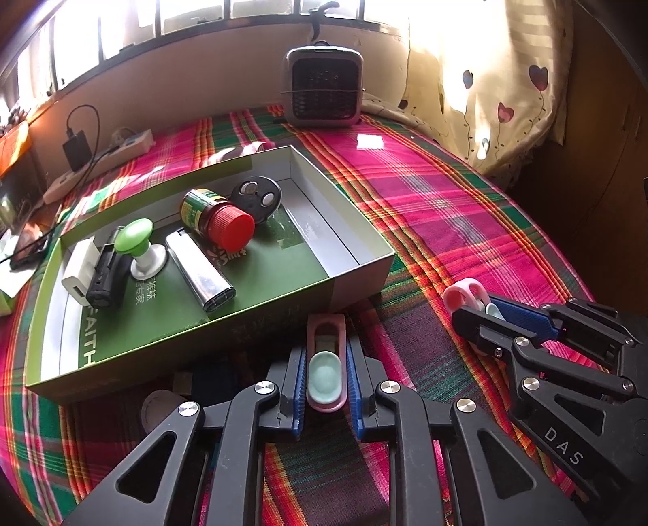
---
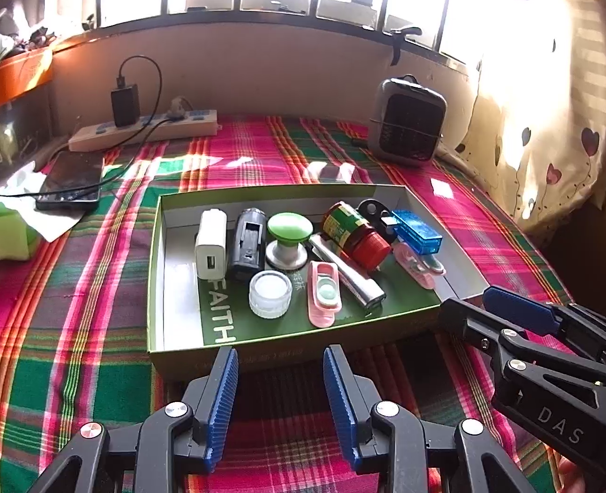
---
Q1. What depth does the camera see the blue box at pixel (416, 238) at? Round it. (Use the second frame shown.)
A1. By my estimate, the blue box at pixel (416, 238) is 23 centimeters from the camera.

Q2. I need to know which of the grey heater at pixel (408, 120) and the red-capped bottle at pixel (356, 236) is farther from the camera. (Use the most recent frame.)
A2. Of the grey heater at pixel (408, 120) and the red-capped bottle at pixel (356, 236), the one farther from the camera is the grey heater.

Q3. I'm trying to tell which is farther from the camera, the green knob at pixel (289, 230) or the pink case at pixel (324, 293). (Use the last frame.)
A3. As for the green knob at pixel (289, 230) and the pink case at pixel (324, 293), the farther away is the green knob.

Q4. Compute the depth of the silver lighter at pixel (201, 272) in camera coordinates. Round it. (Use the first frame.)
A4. The silver lighter at pixel (201, 272) sits 14 centimeters from the camera.

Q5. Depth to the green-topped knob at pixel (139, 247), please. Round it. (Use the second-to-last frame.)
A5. Relative to the camera, the green-topped knob at pixel (139, 247) sits at a depth of 13 centimeters.

